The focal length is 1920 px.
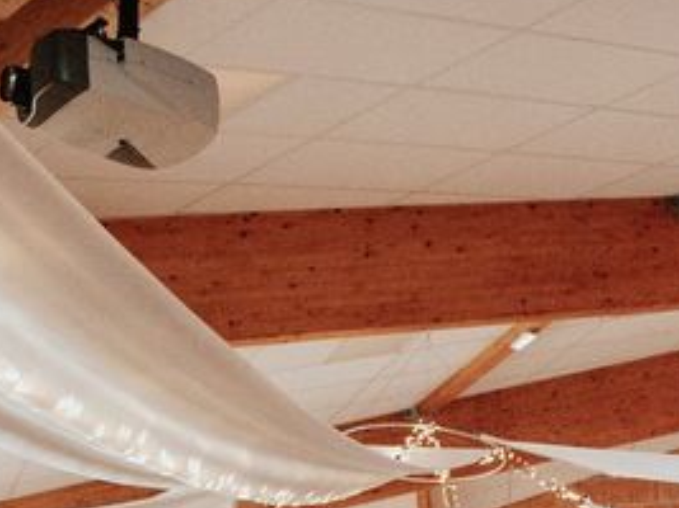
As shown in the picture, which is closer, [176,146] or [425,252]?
[176,146]

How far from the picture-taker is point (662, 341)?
9.84 m

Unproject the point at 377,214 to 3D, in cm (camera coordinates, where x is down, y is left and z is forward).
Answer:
(-13, -13, 632)

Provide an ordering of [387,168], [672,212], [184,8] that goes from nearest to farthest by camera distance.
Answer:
[184,8], [387,168], [672,212]

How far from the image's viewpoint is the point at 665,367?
1021 cm

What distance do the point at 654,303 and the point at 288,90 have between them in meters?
2.54

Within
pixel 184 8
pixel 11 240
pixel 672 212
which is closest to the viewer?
pixel 11 240

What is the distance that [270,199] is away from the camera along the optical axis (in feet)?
19.5

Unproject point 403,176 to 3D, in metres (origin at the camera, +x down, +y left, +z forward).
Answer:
(-0.24, -0.20, 5.94)

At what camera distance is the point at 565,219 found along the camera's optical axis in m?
6.72

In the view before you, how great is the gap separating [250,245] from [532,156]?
93 cm

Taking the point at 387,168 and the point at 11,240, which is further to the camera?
the point at 387,168

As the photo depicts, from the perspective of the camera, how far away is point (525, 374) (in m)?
9.65

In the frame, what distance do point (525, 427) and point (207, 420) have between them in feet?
22.0

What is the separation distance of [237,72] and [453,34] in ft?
1.75

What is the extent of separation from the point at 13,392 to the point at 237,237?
309 cm

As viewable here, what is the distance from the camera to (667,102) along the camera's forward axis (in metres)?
5.59

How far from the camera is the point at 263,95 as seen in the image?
4892 mm

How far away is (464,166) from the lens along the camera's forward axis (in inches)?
234

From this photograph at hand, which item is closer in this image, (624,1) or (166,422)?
(166,422)

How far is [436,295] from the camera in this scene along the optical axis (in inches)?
252

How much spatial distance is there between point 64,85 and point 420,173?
8.28ft

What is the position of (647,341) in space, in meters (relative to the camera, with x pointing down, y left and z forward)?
(0.45, -1.56, 9.69)
